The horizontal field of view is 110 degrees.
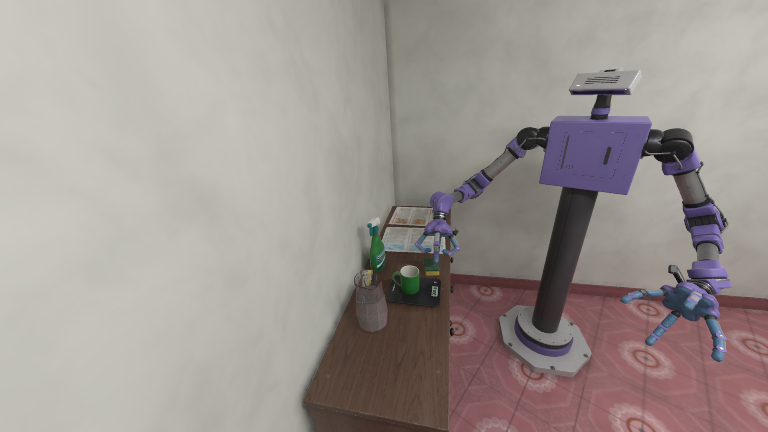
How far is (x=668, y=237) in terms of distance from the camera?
1838 mm

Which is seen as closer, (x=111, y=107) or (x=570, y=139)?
(x=111, y=107)

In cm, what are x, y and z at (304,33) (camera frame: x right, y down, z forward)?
(-22.3, -51.2, 76.1)

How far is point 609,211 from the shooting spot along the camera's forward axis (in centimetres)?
184.6

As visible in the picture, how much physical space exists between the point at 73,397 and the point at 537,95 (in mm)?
2071

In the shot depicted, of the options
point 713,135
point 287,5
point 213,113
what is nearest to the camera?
point 213,113

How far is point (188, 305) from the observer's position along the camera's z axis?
0.44m

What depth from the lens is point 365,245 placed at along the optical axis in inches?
55.53

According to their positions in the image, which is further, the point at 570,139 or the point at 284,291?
the point at 570,139

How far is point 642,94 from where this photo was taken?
5.019 feet

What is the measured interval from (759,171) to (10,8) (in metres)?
2.85

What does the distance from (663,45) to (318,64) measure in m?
1.81

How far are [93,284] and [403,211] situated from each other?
5.454 feet

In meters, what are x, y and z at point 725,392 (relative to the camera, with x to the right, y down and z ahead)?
(1.838, 0.950, 1.460)

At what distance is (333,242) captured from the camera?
1.01 metres

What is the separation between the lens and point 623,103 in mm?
1567

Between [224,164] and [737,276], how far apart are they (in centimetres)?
307.1

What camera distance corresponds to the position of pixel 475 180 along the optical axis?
60.13 inches

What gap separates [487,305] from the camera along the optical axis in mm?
2128

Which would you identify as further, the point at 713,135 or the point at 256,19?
the point at 713,135

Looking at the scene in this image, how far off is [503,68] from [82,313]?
1951mm

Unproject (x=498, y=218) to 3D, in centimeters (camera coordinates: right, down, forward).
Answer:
(86.1, 1.9, 203.9)

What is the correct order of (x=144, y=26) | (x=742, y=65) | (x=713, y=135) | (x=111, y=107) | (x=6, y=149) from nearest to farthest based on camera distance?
(x=6, y=149) < (x=111, y=107) < (x=144, y=26) < (x=742, y=65) < (x=713, y=135)
